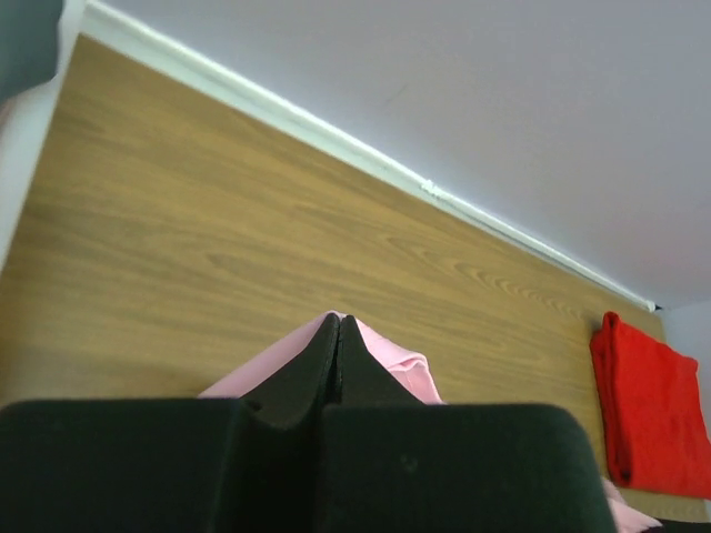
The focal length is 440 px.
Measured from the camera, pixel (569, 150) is 43.2cm away.
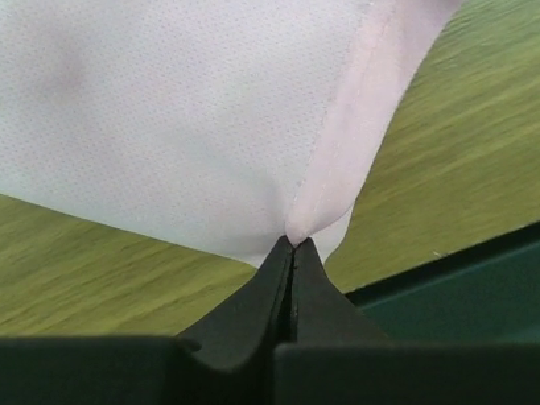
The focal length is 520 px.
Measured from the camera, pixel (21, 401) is 3.4cm away.
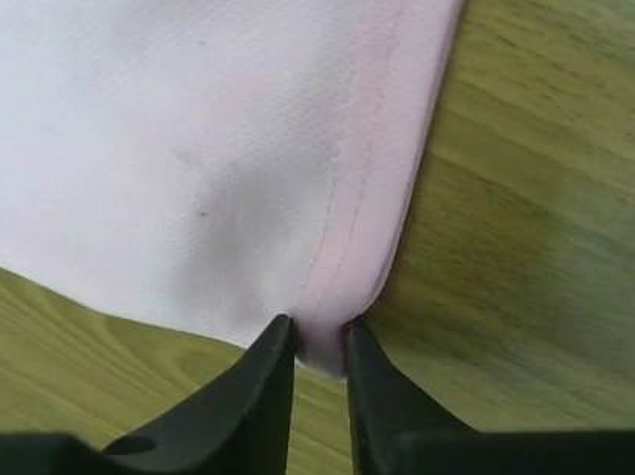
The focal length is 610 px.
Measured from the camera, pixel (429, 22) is 11.1cm away.
